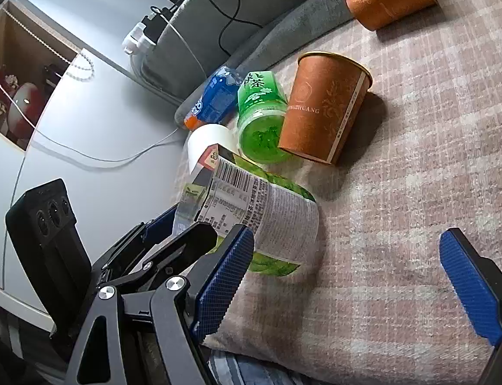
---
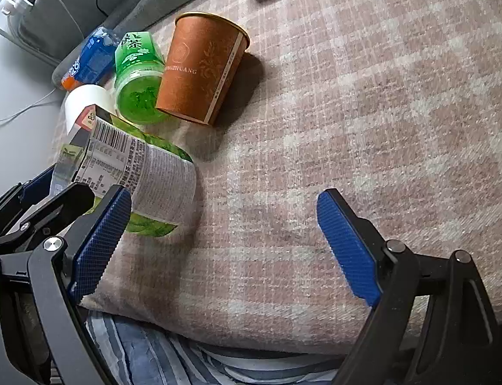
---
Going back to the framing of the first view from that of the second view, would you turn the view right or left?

Left.

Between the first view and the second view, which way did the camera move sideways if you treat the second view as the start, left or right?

Left.

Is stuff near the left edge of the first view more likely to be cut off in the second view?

Yes.

